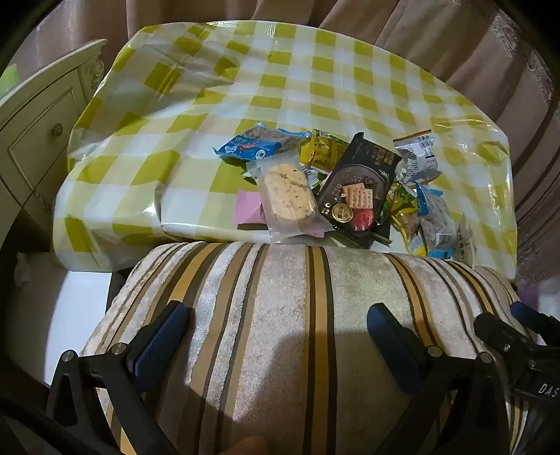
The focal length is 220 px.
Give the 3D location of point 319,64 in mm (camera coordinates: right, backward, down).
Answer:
(109, -406, -451)

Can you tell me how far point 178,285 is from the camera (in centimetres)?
12.6

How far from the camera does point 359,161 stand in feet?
0.653

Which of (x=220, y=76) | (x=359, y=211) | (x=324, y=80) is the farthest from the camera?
(x=324, y=80)

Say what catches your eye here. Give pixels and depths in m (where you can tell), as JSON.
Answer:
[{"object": "yellow-and-white checked cloth", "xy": [315, 80], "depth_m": 0.403}, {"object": "striped cushion", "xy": [280, 297], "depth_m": 0.115}, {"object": "black biscuit packet", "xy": [357, 192], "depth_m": 0.186}, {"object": "blue packet", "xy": [241, 147], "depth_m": 0.227}, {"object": "cream cabinet", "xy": [38, 122]}, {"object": "pale cracker", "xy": [287, 196], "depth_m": 0.173}]

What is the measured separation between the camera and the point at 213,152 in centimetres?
24.9

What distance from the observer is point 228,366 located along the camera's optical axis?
8.4cm

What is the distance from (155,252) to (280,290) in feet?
0.420

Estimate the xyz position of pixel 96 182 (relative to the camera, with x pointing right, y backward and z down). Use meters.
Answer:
(-0.237, -0.205, -0.078)

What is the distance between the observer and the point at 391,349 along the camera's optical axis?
76 millimetres

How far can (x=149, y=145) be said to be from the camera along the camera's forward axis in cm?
24.7

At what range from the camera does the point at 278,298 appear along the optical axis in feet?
0.376

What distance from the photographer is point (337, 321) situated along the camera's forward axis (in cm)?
10.3

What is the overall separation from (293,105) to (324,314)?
1.240 ft

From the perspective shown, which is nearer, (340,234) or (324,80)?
(340,234)

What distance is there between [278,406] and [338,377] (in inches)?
1.17

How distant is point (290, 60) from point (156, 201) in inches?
19.45

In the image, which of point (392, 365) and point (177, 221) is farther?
point (177, 221)
